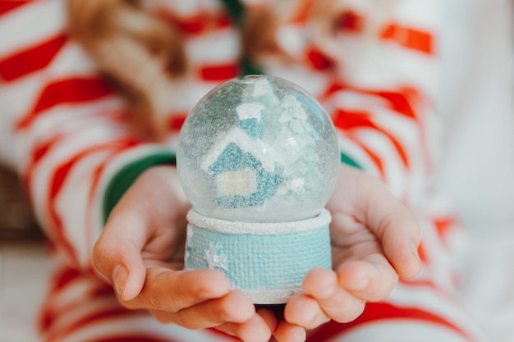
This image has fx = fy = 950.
Q: Less than 20 centimeters from the camera: is that where the snow globe located at (259, 185) is? Yes or no?
A: No.
Q: what is distance of the roof of miniature house to the camera
Measure in centimeters. Just the number.
A: 36.8
Q: i need the depth for the light blue base of snow globe located at (260, 253)
Measure in centimeters. Just the number.
A: 37.2
Q: How far does the spot at (395, 259) lie from the point of view of this shot? Measure in centimeters. Just the number.
A: 36.5
Q: Give me the direct distance from the roof of miniature house located at (243, 146) to the snow globe located at (259, 185). Measure in centimeters. Just the number.
A: 1.6
Q: Estimate how far from the lens the spot at (198, 131) is. Measure in centimeters. Just the number.
A: 37.8
Q: Checking: how far is the spot at (135, 216) from my camera right now? Measure in centimeters. Just the number.
A: 39.9
